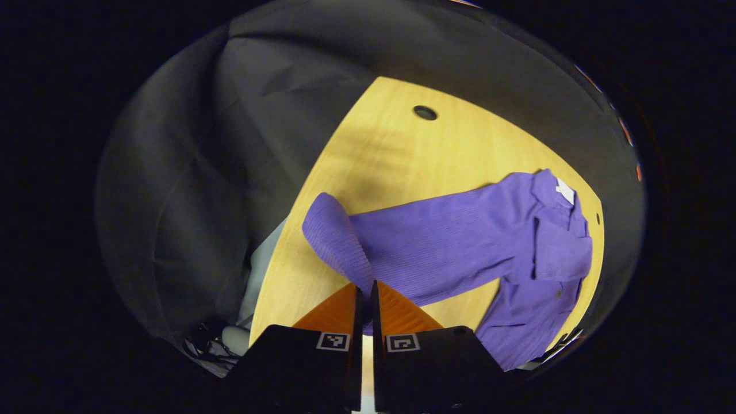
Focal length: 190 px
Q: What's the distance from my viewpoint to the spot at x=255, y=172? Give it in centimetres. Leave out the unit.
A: 61.4
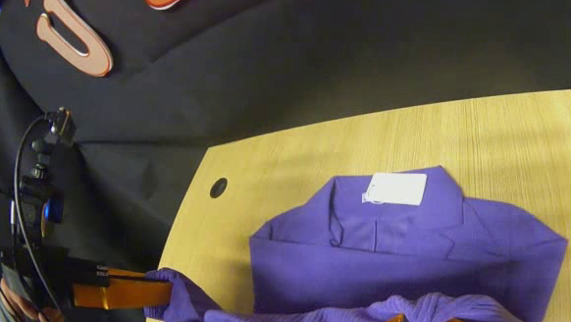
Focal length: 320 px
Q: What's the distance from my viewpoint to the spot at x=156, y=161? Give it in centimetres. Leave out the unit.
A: 92.4
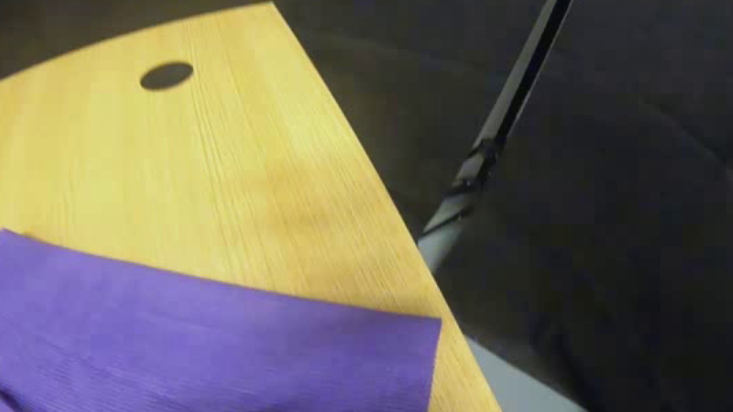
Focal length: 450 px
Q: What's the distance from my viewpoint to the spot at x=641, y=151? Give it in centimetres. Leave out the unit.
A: 54.7
